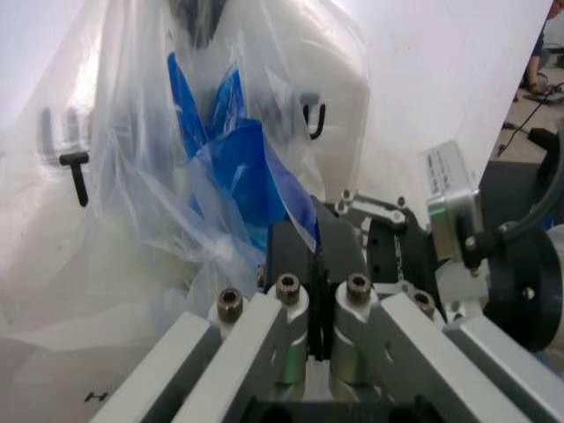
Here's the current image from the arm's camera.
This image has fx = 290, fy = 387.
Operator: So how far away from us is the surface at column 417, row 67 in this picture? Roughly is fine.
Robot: about 348 millimeters
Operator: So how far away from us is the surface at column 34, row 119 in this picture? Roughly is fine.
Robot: about 192 millimeters
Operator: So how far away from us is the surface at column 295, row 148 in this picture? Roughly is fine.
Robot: about 291 millimeters
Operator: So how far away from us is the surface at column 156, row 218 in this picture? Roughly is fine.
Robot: about 220 millimeters
